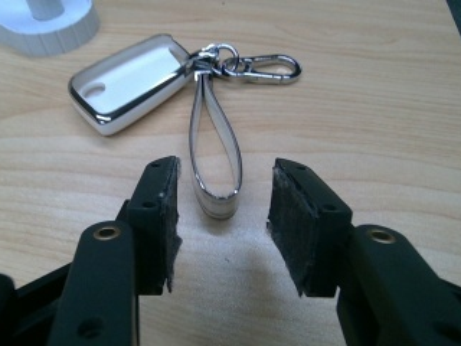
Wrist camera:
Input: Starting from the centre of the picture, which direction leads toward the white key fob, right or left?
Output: left
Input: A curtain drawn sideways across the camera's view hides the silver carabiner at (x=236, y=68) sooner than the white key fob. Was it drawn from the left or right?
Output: right
